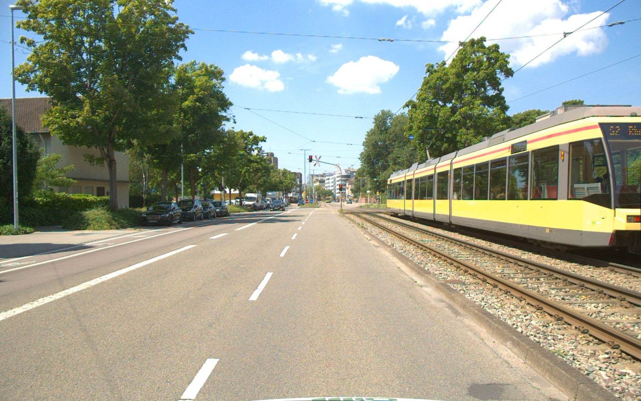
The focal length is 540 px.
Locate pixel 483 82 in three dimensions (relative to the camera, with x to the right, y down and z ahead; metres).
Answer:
(16.18, -11.17, 55.28)

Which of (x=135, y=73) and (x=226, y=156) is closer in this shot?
(x=135, y=73)

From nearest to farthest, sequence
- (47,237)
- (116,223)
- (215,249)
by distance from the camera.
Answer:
(215,249), (47,237), (116,223)

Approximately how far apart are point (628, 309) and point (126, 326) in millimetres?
6625

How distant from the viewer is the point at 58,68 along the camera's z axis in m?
29.6

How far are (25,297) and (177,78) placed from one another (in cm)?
3785

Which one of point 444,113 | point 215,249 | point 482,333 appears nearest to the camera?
point 482,333

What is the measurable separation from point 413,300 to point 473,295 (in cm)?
91

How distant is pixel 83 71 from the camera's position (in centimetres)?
3510

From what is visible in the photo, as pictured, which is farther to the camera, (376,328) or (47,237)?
(47,237)

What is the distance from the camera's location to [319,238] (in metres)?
20.2

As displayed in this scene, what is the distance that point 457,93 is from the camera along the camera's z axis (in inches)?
2074

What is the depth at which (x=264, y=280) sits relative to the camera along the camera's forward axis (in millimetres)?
10056

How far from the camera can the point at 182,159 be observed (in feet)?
143

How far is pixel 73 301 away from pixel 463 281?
634 centimetres

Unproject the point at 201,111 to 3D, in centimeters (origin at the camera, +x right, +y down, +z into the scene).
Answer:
(-1045, -688, 4522)

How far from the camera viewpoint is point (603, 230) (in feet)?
36.9

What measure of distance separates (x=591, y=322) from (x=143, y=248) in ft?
46.2

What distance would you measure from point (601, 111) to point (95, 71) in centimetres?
3230

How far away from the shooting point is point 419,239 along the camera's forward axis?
2042 cm

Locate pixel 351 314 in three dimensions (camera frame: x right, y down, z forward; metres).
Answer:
(0.34, 1.47, 7.08)

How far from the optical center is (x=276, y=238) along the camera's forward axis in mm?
20067

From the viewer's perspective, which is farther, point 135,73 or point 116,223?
point 135,73
